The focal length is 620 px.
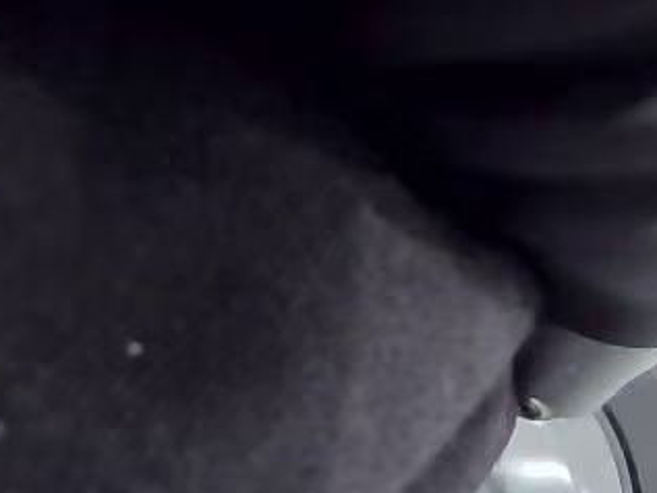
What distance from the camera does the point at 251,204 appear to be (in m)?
0.090

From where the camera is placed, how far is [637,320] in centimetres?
7.7

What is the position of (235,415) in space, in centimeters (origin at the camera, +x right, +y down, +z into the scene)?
(-1.3, 2.3, 8.2)

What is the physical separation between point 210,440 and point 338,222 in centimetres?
3.5

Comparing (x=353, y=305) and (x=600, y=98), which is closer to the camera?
(x=600, y=98)

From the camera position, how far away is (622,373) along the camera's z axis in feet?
0.335

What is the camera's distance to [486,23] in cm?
6.6

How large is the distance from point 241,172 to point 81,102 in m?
0.023

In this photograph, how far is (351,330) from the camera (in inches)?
3.47

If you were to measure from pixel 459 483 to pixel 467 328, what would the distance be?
0.076ft

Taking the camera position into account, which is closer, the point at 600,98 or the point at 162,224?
the point at 600,98

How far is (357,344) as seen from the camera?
88 mm

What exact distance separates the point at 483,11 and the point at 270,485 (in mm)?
60

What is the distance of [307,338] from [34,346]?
0.036m

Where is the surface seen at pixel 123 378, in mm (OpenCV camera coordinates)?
(-27, 17, 80)

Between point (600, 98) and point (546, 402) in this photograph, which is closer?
point (600, 98)

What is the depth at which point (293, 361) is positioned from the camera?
8.6cm

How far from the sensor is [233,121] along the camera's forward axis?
92 millimetres

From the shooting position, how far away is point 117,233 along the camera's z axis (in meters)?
0.085

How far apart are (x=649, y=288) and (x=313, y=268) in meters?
0.043

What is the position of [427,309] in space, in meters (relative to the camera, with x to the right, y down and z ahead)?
(0.014, 0.009, 0.089)
